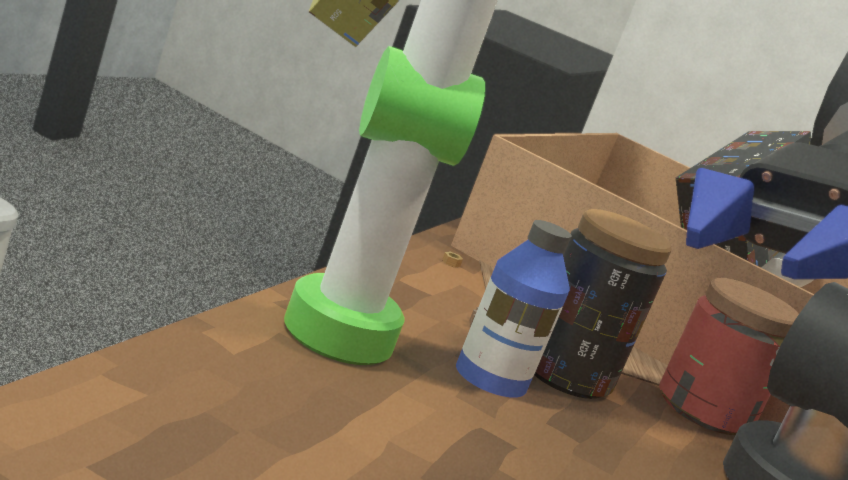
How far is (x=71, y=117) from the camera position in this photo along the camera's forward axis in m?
3.722

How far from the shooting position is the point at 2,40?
13.380ft

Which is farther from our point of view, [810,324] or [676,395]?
[676,395]

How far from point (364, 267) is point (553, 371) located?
191 mm

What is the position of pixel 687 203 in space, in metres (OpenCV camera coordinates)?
(0.246, -0.034, 1.140)

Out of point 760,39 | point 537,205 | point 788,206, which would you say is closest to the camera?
point 788,206

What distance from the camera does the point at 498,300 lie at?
0.901m

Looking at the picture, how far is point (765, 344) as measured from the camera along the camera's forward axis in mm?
965

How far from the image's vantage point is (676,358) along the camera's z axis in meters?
1.011

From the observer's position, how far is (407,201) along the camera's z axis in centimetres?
85.2

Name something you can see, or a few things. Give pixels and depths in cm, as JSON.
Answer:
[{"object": "jar", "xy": [726, 356], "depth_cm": 97.2}]

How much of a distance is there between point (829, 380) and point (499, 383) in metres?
0.235

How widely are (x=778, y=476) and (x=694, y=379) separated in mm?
133

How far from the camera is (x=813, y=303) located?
88.1cm

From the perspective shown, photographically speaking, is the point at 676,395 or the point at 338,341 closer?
the point at 338,341

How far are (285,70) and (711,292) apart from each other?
3.593 metres

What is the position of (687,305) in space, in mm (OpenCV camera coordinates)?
(235, 58, 1090)

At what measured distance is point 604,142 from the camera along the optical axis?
4.603 feet
